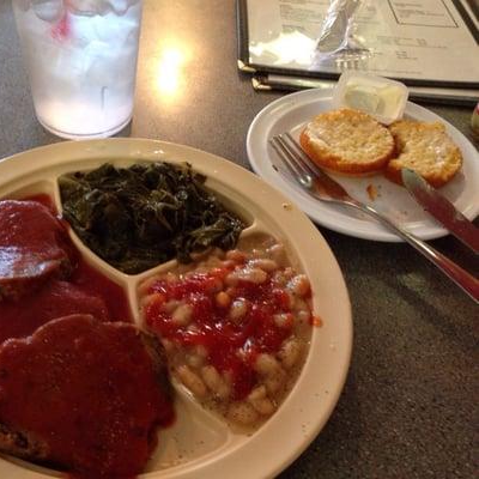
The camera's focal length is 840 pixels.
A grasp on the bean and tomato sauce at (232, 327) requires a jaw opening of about 9 cm.
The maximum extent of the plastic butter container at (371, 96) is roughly 5 cm.
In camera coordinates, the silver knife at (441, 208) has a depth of 50 cm.
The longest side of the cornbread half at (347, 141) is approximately 6 cm.
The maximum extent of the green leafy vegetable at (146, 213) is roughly 10 cm.
